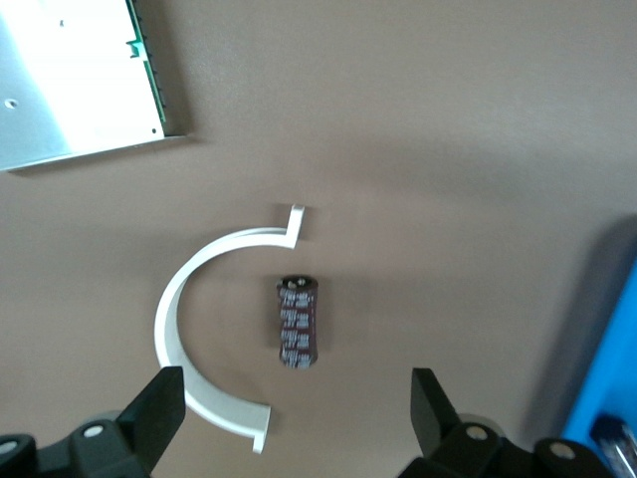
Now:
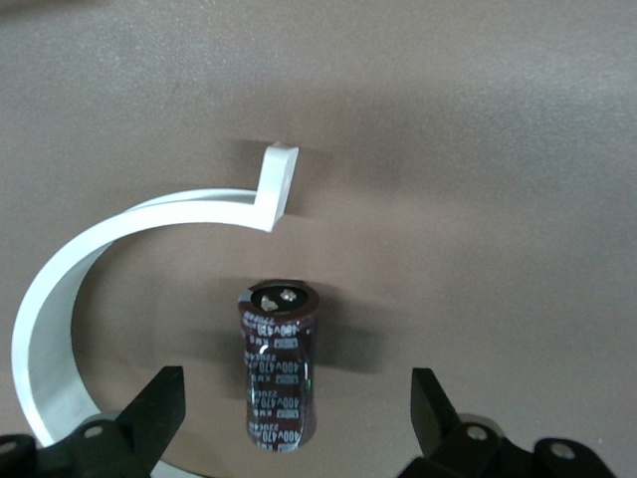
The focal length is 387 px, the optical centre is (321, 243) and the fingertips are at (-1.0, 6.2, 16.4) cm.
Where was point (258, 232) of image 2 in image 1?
[287, 249]
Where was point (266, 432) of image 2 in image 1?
[291, 355]
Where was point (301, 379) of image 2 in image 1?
[310, 323]
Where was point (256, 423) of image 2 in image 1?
[286, 351]
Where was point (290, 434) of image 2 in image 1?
[304, 356]
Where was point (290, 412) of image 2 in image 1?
[304, 343]
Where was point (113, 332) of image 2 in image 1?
[202, 307]
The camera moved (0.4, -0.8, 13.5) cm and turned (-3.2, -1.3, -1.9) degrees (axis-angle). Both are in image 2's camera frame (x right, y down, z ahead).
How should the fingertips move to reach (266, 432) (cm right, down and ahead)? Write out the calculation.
Match in image 1: (291, 355)
Lens distortion: small
With the camera's turn undone = (291, 355) rotated by (3.2, 1.3, 1.9) degrees = (297, 331)
Shift in y = 331 - 432 = -101 px
Pixels from centre = 331 - 243 = 88 px
Depth = (focal length * move down - pixels from centre * move ahead) / shift = (387 * (-0.8) - 88 * 13.5) / (-101) = (-309.6 - 1188) / (-101) = -1497.6 / (-101) = 14.8 cm
Right of the camera = (x - centre x) * depth / focal length = (266 - 321) * 14.8 / 387 = -2.1 cm
Down from the camera = (y - centre y) * depth / focal length = (432 - 243) * 14.8 / 387 = 7.2 cm
From the fingertips = (right, down, depth) - fingertips = (-2.1, 7.2, 14.8) - (-1.0, 6.2, 16.4) = (-1.1, 1.0, -1.6) cm
Between the fingers? yes
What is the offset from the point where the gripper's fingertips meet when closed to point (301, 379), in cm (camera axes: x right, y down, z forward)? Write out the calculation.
Match in image 1: (310, 323)
Lens distortion: small
With the camera's turn undone = (310, 323) rotated by (3.2, 1.3, 1.9) degrees = (317, 300)
Shift in y = 300 - 379 = -79 px
Pixels from centre = 300 - 243 = 57 px
Depth = (focal length * move down - pixels from centre * move ahead) / shift = (387 * (-0.8) - 57 * 13.5) / (-79) = (-309.6 - 769.5) / (-79) = -1079.1 / (-79) = 13.7 cm
Right of the camera = (x - centre x) * depth / focal length = (301 - 321) * 13.7 / 387 = -0.7 cm
Down from the camera = (y - centre y) * depth / focal length = (379 - 243) * 13.7 / 387 = 4.8 cm
From the fingertips = (right, down, depth) - fingertips = (-0.7, 4.8, 13.7) - (-1.0, 6.2, 16.4) = (0.3, -1.4, -2.7) cm
Between the fingers? maybe
